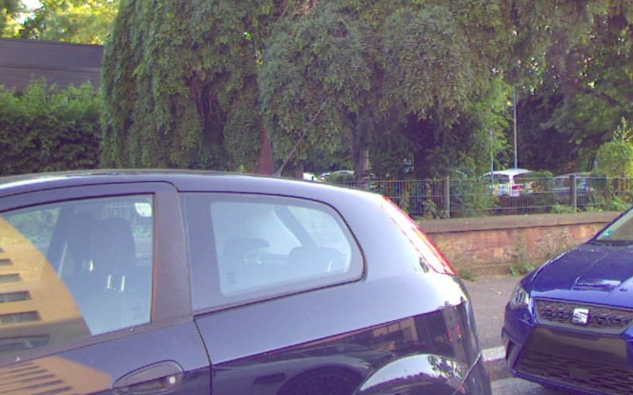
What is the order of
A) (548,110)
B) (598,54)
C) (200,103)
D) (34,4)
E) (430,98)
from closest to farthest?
(430,98) → (200,103) → (598,54) → (548,110) → (34,4)

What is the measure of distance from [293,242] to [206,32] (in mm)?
6381

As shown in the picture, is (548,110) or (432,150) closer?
(432,150)

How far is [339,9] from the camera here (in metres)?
9.28

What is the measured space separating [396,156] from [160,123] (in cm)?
362

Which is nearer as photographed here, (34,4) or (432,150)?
(432,150)

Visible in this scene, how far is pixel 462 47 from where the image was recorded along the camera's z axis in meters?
8.90

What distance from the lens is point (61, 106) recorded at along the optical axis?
14.1m

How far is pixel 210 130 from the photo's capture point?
37.4ft

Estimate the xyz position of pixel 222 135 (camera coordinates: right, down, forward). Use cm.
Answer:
(-124, -79, 994)

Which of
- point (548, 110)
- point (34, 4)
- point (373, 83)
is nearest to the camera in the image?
point (373, 83)

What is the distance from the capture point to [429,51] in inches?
339

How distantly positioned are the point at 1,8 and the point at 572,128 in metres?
31.9

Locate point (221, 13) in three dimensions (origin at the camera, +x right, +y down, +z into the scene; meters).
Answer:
(-1.22, -2.26, 9.54)

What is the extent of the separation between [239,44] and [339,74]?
5.75ft

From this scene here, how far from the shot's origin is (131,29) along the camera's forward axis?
401 inches

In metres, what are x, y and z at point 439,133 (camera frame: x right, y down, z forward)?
(1.83, -0.93, 11.29)

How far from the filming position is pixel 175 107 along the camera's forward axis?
394 inches

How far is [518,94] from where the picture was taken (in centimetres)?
4162

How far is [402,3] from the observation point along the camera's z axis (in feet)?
29.7

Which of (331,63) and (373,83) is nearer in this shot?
(331,63)

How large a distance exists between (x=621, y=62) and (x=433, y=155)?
114 inches

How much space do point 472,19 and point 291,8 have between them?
2.36 meters
